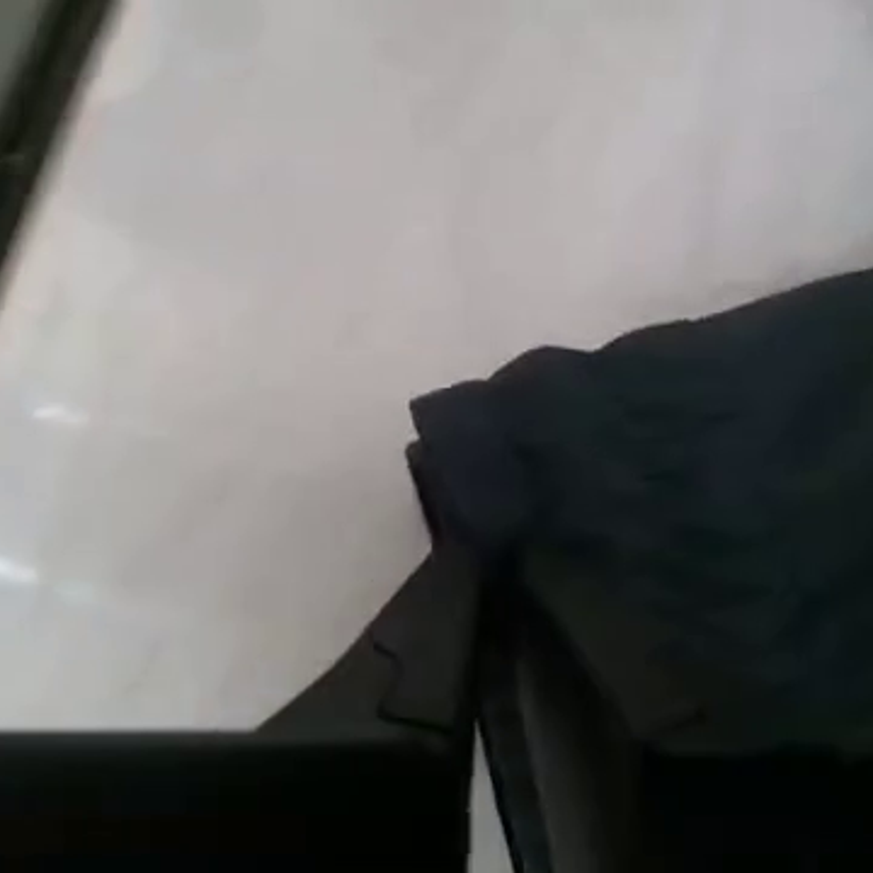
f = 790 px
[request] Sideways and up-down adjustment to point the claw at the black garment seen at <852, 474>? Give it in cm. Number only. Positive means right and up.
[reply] [6.6, 0.2]
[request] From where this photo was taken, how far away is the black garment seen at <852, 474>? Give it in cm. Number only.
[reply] 13.7
